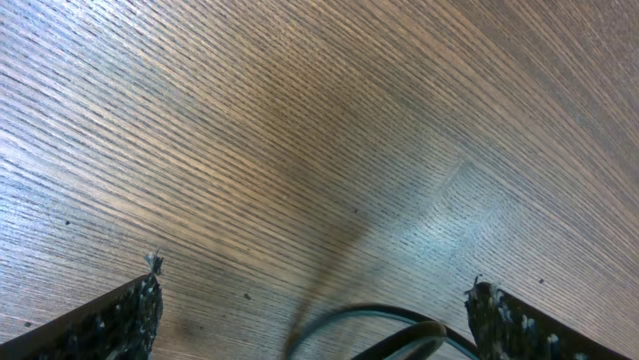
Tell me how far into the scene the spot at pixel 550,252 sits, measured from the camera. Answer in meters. Roughly 0.197 meters from the viewpoint.
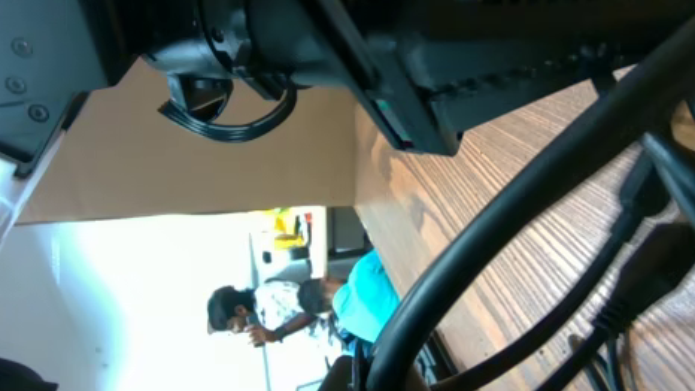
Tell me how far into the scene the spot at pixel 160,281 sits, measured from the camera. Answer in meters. Roughly 2.809 meters from the viewpoint.
